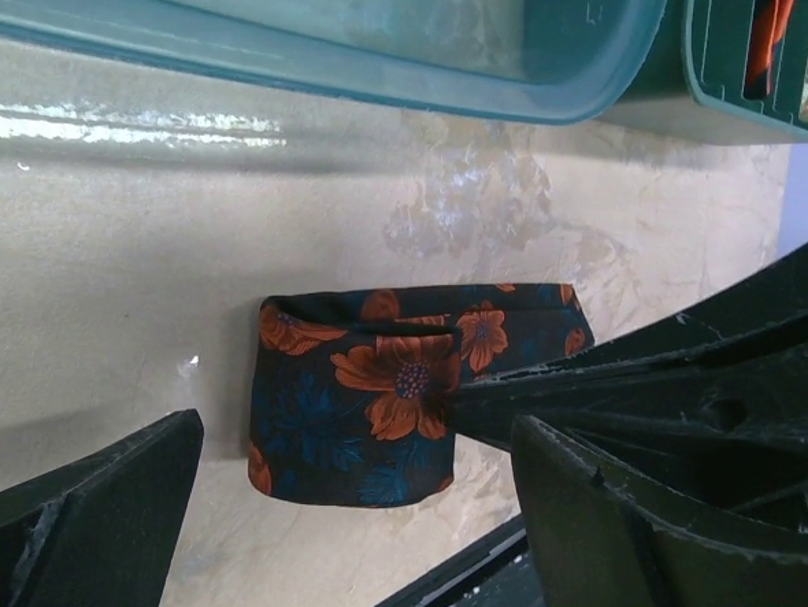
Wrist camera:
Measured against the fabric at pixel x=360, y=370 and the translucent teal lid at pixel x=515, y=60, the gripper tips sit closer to the fabric.
